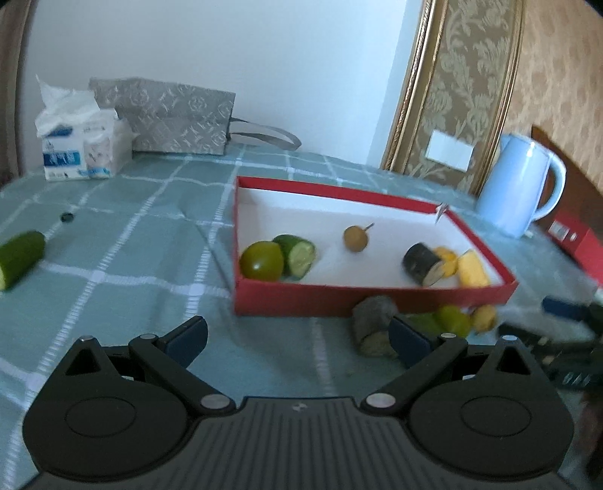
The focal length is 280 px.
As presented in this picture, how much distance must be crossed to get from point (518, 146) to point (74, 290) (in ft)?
2.59

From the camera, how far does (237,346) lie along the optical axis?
0.17 m

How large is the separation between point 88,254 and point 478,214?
2.420 ft

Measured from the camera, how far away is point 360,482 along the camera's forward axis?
3.6 cm

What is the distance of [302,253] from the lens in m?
0.22

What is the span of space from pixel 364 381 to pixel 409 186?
550mm

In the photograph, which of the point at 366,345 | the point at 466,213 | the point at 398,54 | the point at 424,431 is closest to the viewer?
the point at 424,431

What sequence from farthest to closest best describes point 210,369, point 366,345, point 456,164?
point 456,164 > point 366,345 > point 210,369

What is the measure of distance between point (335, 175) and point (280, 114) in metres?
0.33

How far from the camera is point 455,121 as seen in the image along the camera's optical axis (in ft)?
2.25

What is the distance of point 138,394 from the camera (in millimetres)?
56

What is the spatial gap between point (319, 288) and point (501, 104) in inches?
37.20

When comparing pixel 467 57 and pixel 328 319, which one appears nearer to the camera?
pixel 328 319

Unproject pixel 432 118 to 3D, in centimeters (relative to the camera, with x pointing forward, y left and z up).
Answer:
(67.8, -38.0, 37.8)

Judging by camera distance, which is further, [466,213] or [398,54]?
[398,54]

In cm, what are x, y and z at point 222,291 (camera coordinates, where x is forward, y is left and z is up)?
(20.6, 5.8, -3.1)

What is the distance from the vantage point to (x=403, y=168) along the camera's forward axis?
74.7cm

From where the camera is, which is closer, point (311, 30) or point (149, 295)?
point (149, 295)

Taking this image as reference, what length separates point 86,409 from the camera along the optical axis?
1.78 inches

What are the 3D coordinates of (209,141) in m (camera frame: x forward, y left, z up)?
(0.448, 0.157, 0.191)

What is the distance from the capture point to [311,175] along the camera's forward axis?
1.591ft

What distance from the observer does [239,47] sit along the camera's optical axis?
596mm

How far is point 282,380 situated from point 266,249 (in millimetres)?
95
